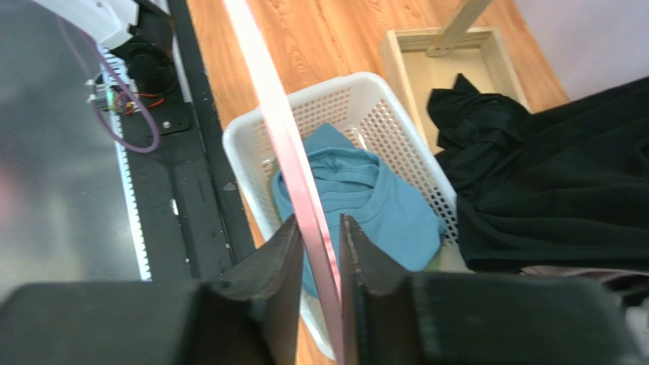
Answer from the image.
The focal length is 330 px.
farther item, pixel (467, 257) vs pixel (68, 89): pixel (68, 89)
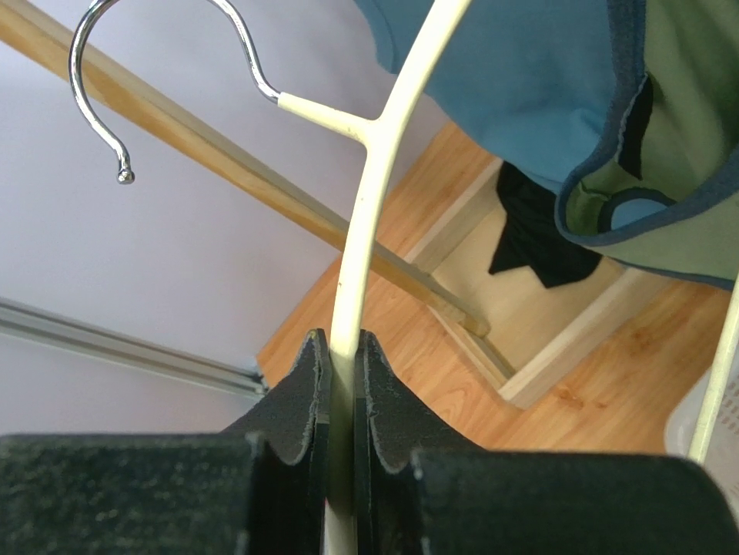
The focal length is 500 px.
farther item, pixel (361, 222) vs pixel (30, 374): pixel (30, 374)
